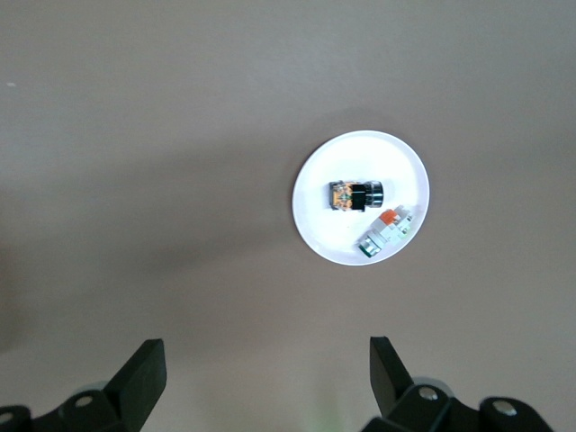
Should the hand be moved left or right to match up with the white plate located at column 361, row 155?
right
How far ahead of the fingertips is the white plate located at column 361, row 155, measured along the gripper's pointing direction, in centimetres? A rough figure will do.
31 centimetres
